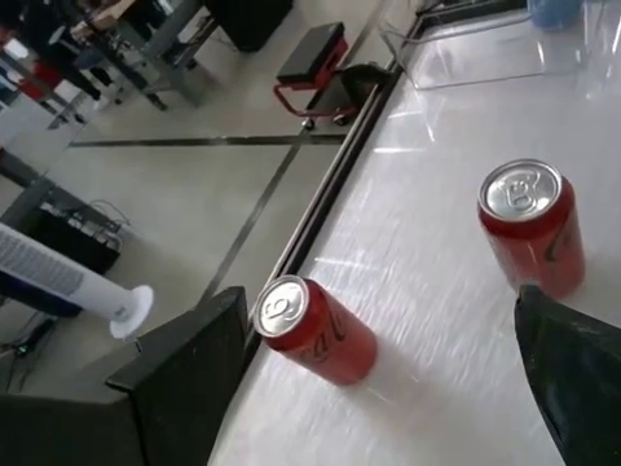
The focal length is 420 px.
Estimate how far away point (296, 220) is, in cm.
202.9
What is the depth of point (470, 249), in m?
0.430
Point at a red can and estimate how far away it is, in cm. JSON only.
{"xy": [527, 193], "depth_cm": 28.7}
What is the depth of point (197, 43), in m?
3.427
